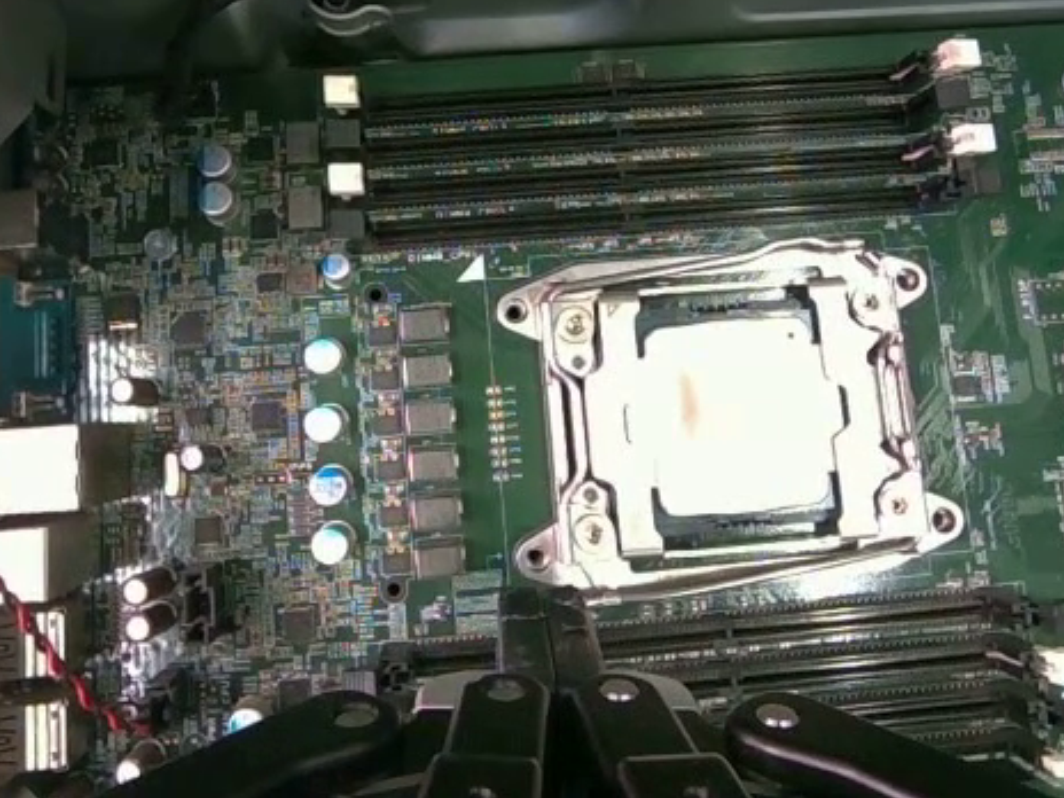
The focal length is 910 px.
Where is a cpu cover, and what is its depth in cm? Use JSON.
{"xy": [890, 397], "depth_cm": 20.6}
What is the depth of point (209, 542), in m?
0.20
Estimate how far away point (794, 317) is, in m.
0.21
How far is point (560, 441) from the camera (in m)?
0.20
